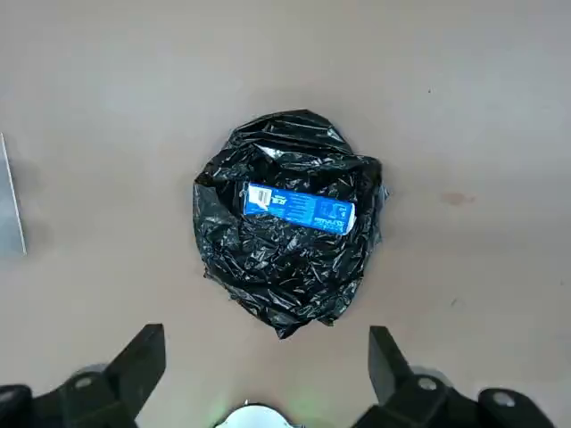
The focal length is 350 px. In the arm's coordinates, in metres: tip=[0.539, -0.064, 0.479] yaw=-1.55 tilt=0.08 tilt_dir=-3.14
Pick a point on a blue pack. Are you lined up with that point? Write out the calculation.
Blue pack: at (327, 214)
Going straight down, the gripper lands at: (286, 197)
Offset right in the picture ~ 0.067 m
Offset up in the picture ~ -0.030 m
Picture right, in the arm's axes = (cos(yaw), sin(yaw)) = (cos(-1.55), sin(-1.55)) = (0.021, -1.000)
Picture up, in the arm's axes = (-sin(yaw), cos(yaw)) = (1.000, 0.021)
Move = offset right * picture right + offset up * picture up = 0.067 * (0.021, -1.000) + (-0.030) * (1.000, 0.021) = (-0.029, -0.068) m
Goal = tip + move = (0.539, -0.064) + (-0.029, -0.068) = (0.510, -0.132) m
Length of the move = sqrt((-0.029)**2 + (-0.068)**2) = 0.074 m
Lined up (within 0.02 m)? 0.074 >= 0.02, so no
